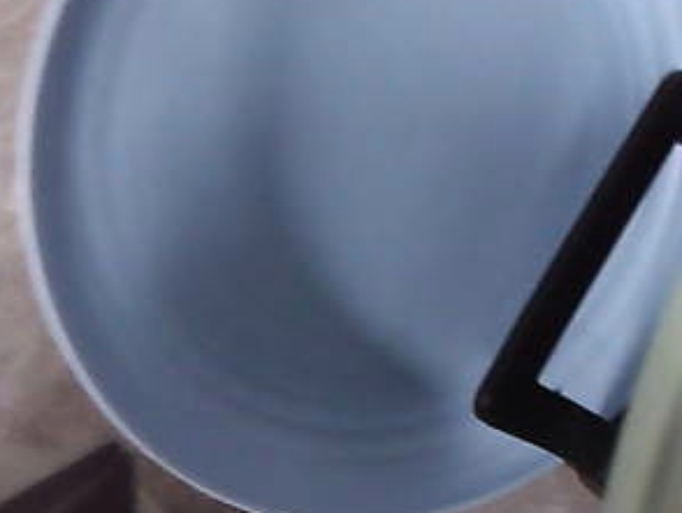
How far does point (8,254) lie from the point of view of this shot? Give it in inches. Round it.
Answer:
Approximately 22 inches
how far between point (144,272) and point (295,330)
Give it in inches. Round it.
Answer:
Approximately 2 inches
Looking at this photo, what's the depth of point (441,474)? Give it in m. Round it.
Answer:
Approximately 0.29 metres
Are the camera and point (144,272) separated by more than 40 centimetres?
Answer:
Nope
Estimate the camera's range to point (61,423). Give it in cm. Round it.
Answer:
Approximately 49 centimetres
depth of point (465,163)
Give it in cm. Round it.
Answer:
Approximately 29 centimetres
